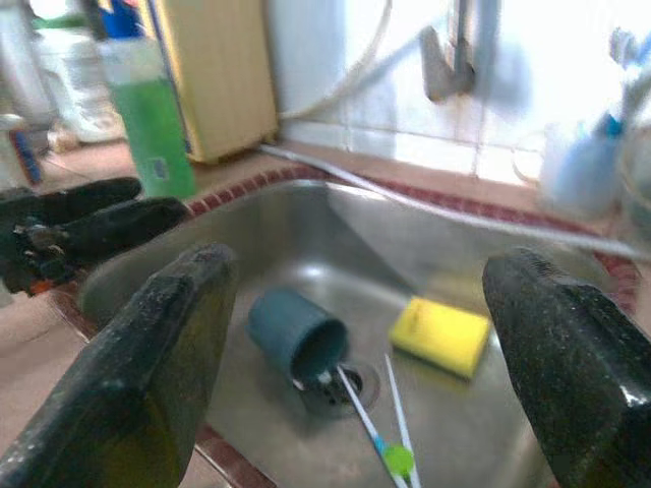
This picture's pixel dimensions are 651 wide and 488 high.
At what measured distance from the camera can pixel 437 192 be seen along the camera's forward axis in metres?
0.455

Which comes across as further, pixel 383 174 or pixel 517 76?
pixel 383 174

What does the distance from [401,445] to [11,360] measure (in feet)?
1.023

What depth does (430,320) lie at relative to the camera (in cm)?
46.3

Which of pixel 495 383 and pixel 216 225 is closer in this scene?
pixel 495 383

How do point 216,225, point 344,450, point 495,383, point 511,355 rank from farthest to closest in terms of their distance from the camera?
point 216,225
point 495,383
point 344,450
point 511,355

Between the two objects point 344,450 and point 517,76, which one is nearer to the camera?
point 344,450

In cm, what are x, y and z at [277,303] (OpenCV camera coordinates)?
(-5.3, 7.2, 44.7)

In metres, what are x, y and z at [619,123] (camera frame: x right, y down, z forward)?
(0.233, -0.091, 0.323)

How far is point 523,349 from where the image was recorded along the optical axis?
0.081 metres

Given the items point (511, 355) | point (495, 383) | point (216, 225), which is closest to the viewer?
point (511, 355)

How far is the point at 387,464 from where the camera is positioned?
0.345m

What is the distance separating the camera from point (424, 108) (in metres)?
0.490

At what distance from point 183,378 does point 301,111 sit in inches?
22.73

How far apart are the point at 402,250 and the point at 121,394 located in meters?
0.450

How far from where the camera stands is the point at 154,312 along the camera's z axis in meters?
0.066

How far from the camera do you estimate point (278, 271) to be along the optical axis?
0.563m

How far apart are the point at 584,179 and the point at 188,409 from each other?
1.269ft

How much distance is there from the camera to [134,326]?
63mm

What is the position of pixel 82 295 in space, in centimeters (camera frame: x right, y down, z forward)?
(-21.1, 5.0, 35.4)

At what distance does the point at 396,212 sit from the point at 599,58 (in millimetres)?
235

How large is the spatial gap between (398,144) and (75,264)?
406 millimetres

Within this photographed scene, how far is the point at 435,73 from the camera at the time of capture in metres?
0.392
